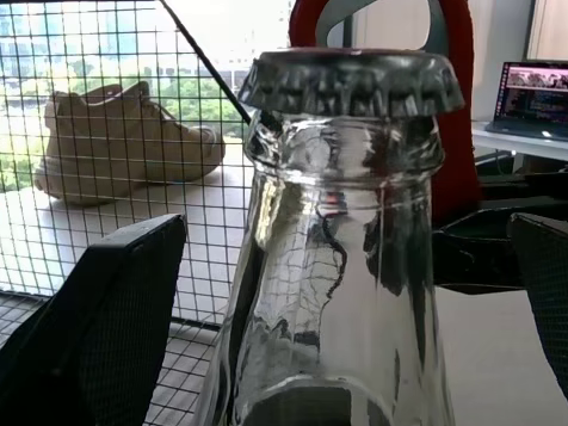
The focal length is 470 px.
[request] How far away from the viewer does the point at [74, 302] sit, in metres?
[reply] 0.065 metres.
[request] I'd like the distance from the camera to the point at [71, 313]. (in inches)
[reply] 2.5 inches.
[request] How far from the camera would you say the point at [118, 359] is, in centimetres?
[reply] 6.9 centimetres.
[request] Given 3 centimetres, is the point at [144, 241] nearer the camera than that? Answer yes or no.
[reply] No.
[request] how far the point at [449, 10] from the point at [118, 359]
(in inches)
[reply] 3.6 inches.
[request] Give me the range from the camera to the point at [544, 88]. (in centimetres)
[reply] 134.2 centimetres.
